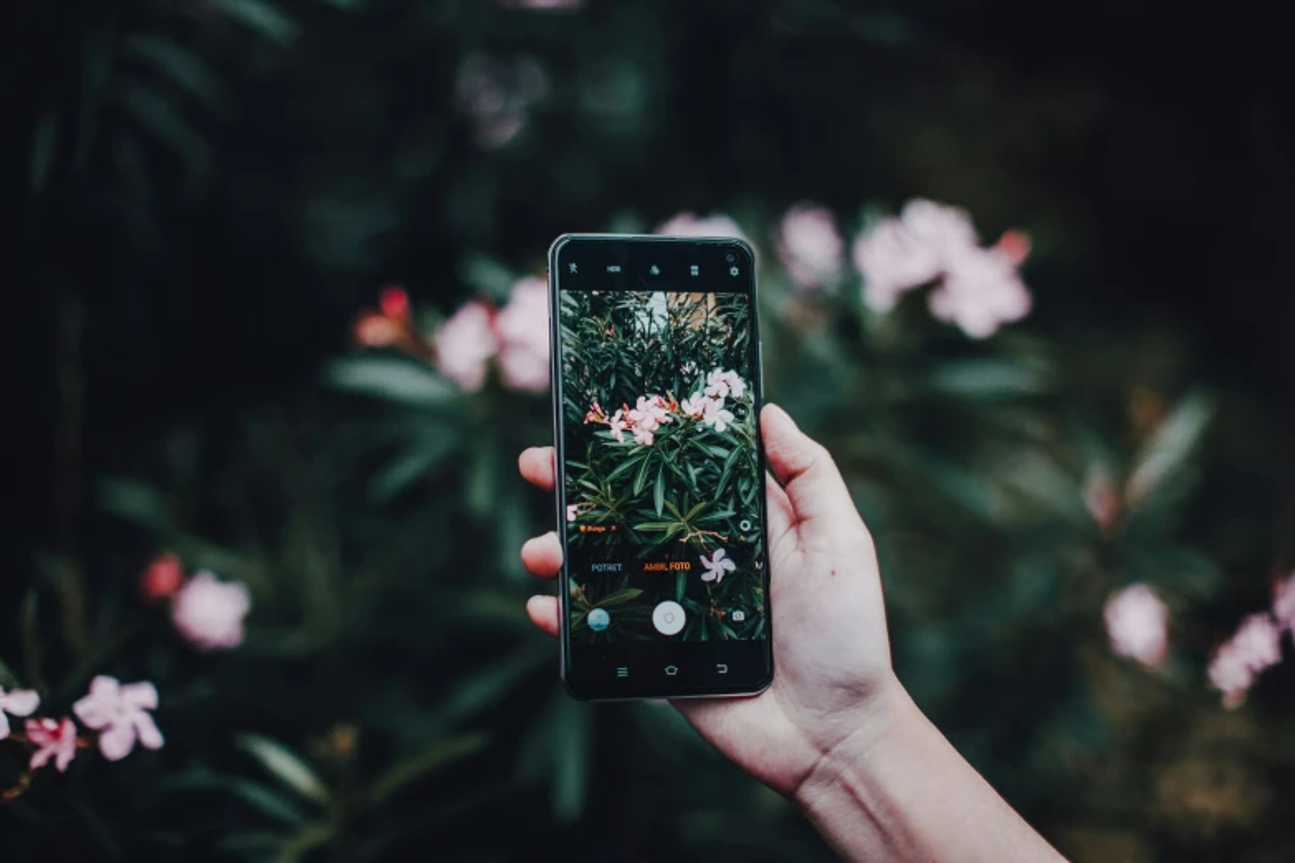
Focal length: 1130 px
Who is nearer to the camera, the spot at 381,683 or the phone frame near 561,462? the phone frame near 561,462
At what distance from the camera does the black smartphone near 659,467 appear in m? 0.396m
The spot at 743,295 or the spot at 1095,595: which one is farther away from the camera? the spot at 1095,595
From where this photo was taken, how far away is the spot at 568,476 in m? 0.392m
Kindly provide the distance between the black smartphone near 659,467 and the phone frame near 561,462. I need it in m. 0.034m
